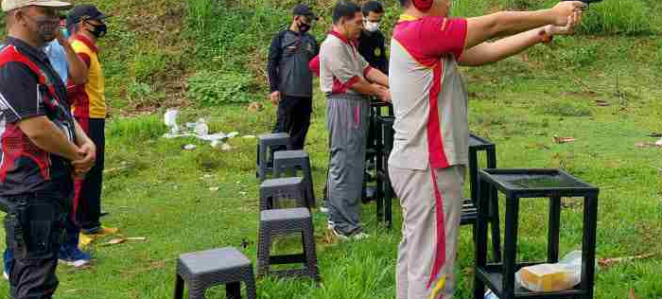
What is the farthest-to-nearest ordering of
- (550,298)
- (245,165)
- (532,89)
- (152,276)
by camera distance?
1. (532,89)
2. (245,165)
3. (152,276)
4. (550,298)

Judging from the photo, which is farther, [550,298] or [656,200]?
[656,200]

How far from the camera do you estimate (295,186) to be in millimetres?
5541

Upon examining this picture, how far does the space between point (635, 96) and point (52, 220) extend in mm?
10057

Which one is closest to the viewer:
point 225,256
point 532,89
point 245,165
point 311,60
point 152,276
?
point 225,256

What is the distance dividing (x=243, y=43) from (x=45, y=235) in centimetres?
1059

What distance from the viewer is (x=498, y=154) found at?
26.8ft

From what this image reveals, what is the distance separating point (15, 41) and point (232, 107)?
27.7 ft

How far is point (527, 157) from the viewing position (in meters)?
7.92

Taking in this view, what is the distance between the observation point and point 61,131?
11.4 ft

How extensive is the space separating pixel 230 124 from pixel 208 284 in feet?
22.7

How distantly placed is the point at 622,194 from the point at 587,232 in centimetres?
340

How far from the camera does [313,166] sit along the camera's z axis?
8.42 m

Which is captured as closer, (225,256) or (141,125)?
(225,256)

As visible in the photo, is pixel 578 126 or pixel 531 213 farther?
pixel 578 126

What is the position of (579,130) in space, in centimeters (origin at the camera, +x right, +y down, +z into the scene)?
(327, -25, 929)

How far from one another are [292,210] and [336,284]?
0.96 m

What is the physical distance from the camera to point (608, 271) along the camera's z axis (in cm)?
438

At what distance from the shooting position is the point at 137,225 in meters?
6.58

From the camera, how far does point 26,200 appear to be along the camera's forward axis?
3373 millimetres

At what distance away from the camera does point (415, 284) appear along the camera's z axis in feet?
10.4

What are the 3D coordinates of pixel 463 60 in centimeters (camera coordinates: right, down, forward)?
(64, -43, 343)

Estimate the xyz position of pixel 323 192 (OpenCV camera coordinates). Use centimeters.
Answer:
(-6, 41, 693)
